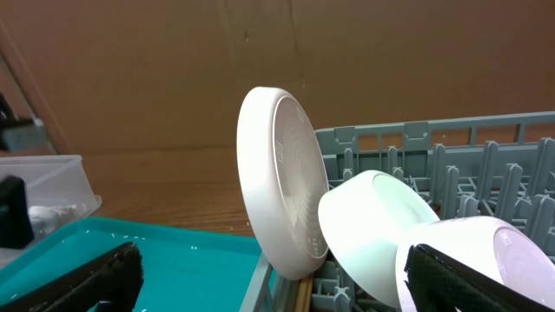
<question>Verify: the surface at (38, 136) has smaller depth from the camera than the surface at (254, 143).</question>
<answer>No.</answer>
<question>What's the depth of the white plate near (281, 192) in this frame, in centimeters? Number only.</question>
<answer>20</answer>
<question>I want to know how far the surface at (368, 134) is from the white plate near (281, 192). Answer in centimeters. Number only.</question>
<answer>26</answer>
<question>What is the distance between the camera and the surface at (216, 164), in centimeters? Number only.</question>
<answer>62</answer>
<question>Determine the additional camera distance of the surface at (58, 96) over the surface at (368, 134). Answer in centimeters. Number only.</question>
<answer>39</answer>
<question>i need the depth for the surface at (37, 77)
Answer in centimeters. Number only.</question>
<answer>79</answer>
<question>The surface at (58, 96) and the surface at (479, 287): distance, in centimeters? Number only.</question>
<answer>102</answer>
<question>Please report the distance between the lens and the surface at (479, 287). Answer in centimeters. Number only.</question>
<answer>6</answer>
